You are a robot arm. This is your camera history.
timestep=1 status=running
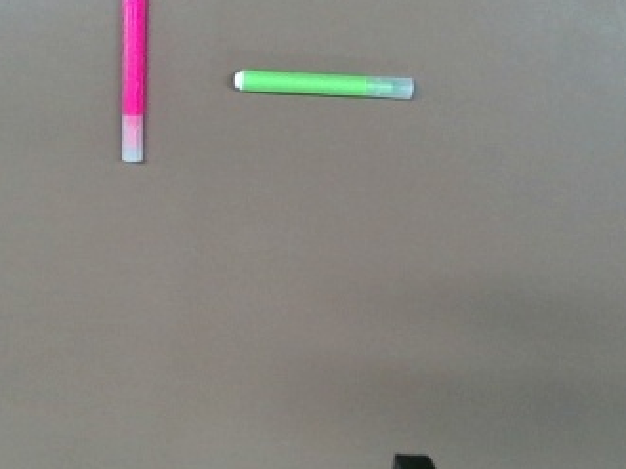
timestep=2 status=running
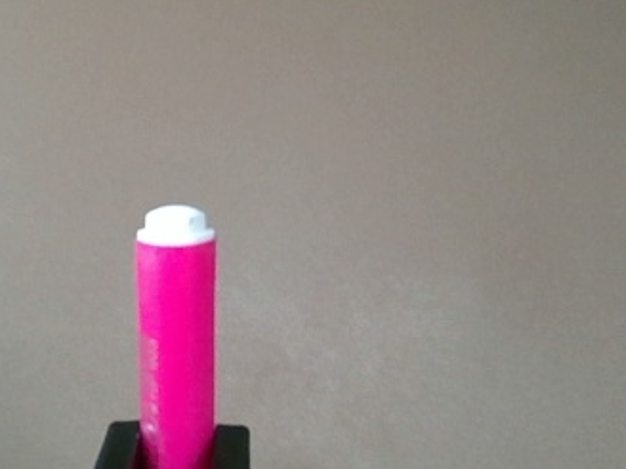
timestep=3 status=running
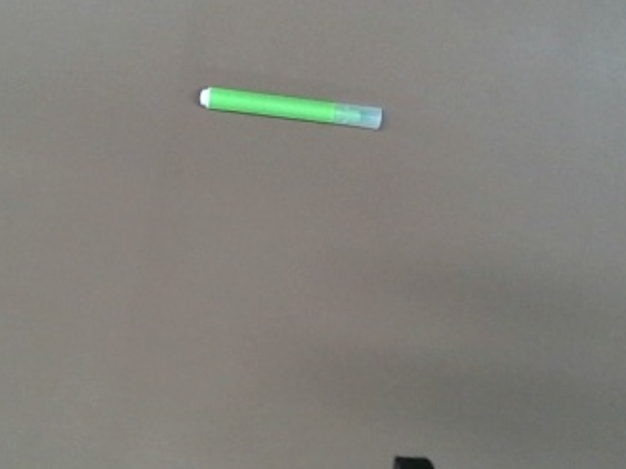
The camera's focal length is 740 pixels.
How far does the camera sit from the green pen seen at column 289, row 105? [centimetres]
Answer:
It's 54.0 cm away.
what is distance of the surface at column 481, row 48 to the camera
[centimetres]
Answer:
Approximately 54.8 cm.
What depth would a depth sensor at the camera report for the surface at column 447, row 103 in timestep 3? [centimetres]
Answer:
About 55.6 cm from the camera.
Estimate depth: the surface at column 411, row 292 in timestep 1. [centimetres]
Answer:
Estimated at 60.2 cm.
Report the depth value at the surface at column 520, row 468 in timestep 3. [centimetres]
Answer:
Around 64.0 cm.
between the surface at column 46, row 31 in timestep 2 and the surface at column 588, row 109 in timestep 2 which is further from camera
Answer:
It's the surface at column 46, row 31 in timestep 2.
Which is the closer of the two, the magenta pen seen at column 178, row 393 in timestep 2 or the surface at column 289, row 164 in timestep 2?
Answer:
Looks like the magenta pen seen at column 178, row 393 in timestep 2.
